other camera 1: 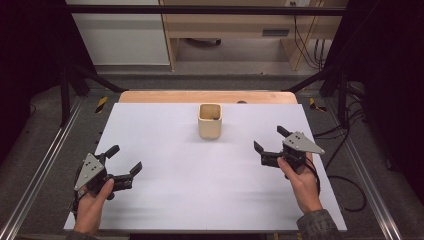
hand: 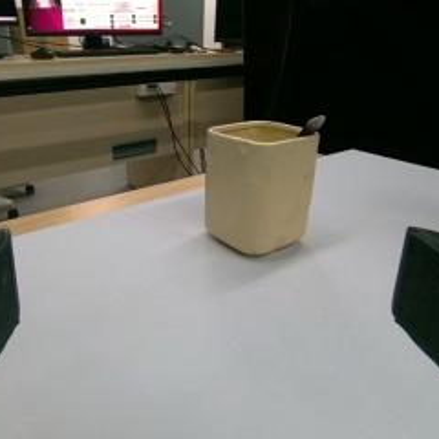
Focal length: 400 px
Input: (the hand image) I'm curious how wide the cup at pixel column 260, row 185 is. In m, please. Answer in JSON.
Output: {"answer_m": 0.098}
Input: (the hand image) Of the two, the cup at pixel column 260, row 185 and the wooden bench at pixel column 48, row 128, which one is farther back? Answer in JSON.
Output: {"answer": "wooden bench"}
